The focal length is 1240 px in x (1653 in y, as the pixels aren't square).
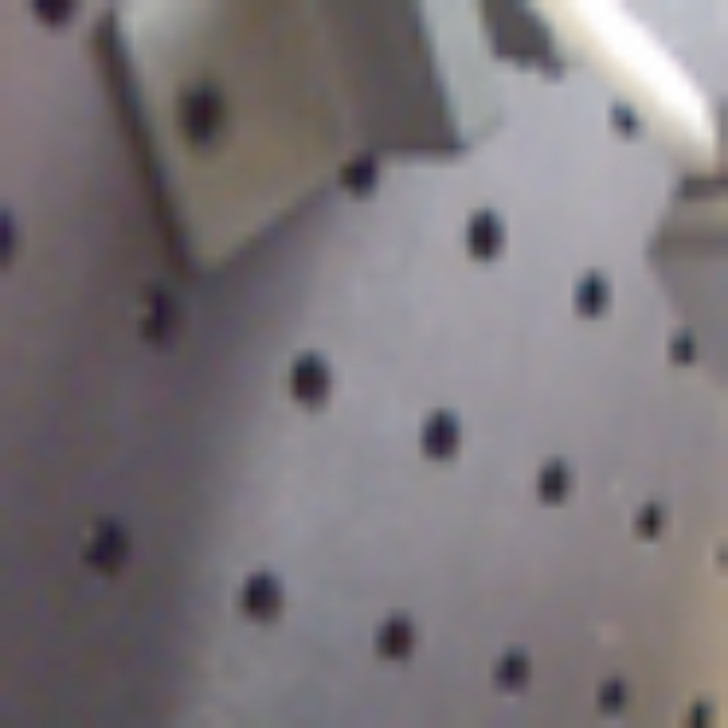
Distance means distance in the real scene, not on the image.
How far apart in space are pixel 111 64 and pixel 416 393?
61mm

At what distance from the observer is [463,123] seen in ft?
0.509

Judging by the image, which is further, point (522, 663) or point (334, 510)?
point (522, 663)

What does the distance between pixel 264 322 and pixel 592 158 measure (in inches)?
2.56

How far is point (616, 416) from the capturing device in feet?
0.701

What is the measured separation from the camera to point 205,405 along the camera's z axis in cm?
17.1

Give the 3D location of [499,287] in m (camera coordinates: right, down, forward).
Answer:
(0.022, -0.009, 0.197)

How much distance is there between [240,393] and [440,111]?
1.66 inches

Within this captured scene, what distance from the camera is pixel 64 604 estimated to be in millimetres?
162

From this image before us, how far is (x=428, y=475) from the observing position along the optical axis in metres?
0.193

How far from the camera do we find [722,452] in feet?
0.755

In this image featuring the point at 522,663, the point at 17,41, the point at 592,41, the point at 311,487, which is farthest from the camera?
the point at 522,663

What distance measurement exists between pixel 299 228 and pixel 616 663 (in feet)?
0.291

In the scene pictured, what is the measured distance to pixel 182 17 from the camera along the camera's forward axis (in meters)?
0.160

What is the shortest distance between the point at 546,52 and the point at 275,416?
0.054m

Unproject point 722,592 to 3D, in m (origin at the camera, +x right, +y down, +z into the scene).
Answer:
(0.070, 0.034, 0.234)

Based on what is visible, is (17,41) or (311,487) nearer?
(17,41)

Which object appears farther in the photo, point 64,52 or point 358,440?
point 358,440

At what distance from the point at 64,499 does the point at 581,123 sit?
3.86 inches

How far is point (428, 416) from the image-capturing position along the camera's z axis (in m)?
0.204

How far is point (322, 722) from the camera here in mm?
185

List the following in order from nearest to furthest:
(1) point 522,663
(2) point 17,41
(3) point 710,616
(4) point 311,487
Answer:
(2) point 17,41 < (4) point 311,487 < (1) point 522,663 < (3) point 710,616

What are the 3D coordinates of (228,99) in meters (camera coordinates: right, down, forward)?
(-0.018, -0.027, 0.165)
